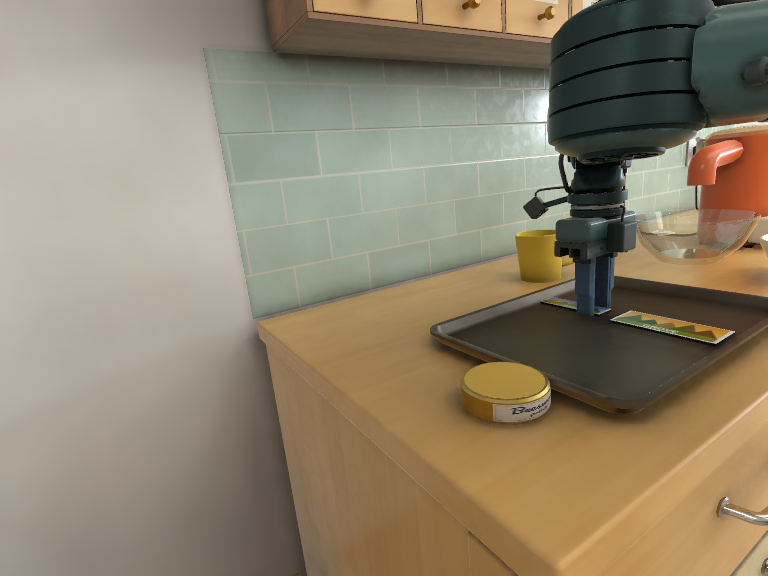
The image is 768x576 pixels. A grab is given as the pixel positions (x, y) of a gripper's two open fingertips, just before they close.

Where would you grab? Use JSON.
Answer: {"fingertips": [[455, 395], [556, 399]]}

